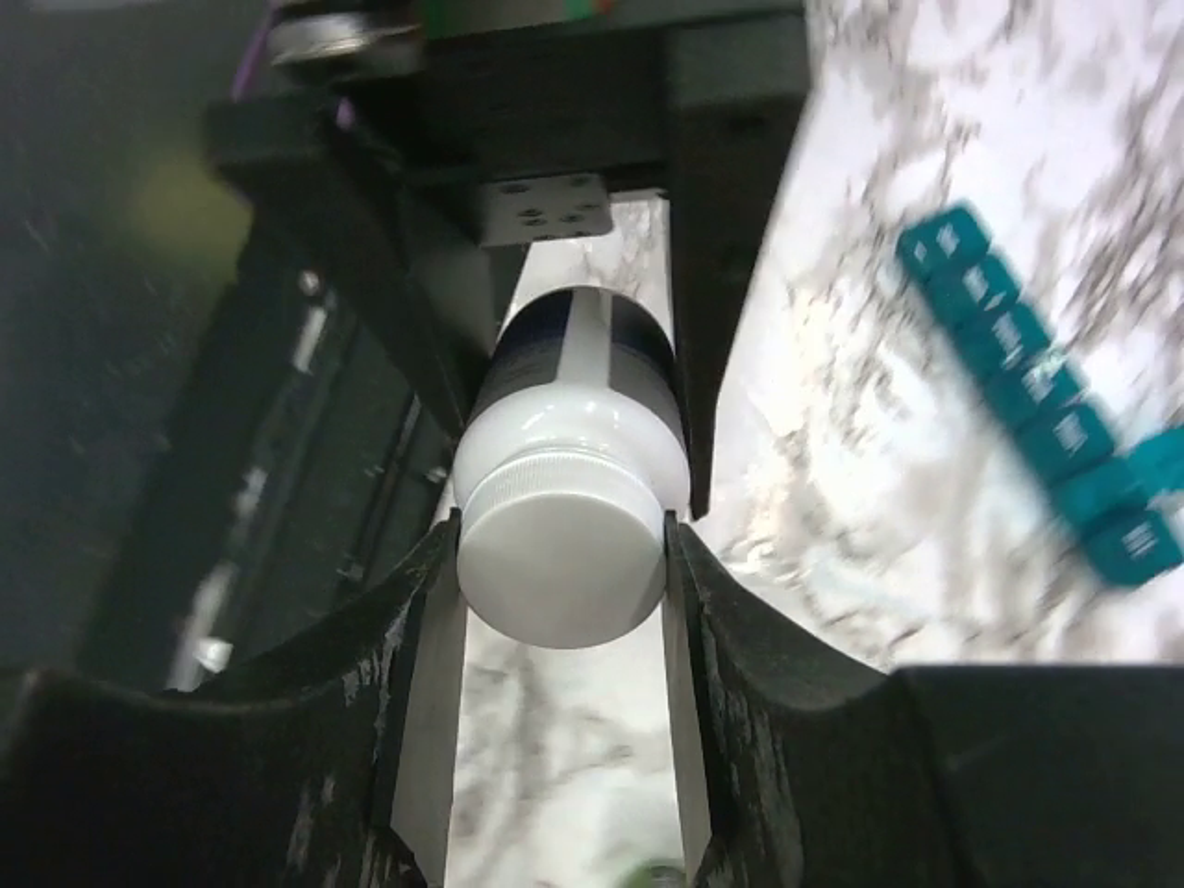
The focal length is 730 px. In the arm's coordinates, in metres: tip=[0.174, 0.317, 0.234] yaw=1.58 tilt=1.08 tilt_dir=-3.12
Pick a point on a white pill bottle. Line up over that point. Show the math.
White pill bottle: pixel (568, 470)
Where the gripper would land: (567, 543)
Offset right in the picture: about 0.003 m
Offset up in the picture: about 0.010 m
Picture right, in the arm's axes = (cos(yaw), sin(yaw)) = (cos(1.58), sin(1.58)) = (-0.009, 1.000)
Picture up, in the arm's axes = (-sin(yaw), cos(yaw)) = (-1.000, -0.009)
Move = offset right * picture right + offset up * picture up = 0.003 * (-0.009, 1.000) + 0.010 * (-1.000, -0.009) = (-0.010, 0.003) m
Target = tip + move = (0.174, 0.317) + (-0.010, 0.003) = (0.164, 0.320) m
Length of the move = sqrt((-0.010)^2 + 0.003^2) = 0.010 m
Lined up to begin with (within 0.02 m)? 0.010 < 0.02, so yes
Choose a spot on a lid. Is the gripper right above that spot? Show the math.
Lid: pixel (561, 565)
Where the gripper would land: (567, 543)
Offset right in the picture: about 0.001 m
Offset up in the picture: about -0.005 m
Picture right, in the arm's axes = (cos(yaw), sin(yaw)) = (cos(1.58), sin(1.58)) = (-0.009, 1.000)
Picture up, in the arm's axes = (-sin(yaw), cos(yaw)) = (-1.000, -0.009)
Move = offset right * picture right + offset up * picture up = 0.001 * (-0.009, 1.000) + (-0.005) * (-1.000, -0.009) = (0.005, 0.001) m
Target = tip + move = (0.174, 0.317) + (0.005, 0.001) = (0.179, 0.318) m
Length of the move = sqrt(0.005^2 + 0.001^2) = 0.005 m
Lined up (within 0.02 m)? 0.005 < 0.02, so yes
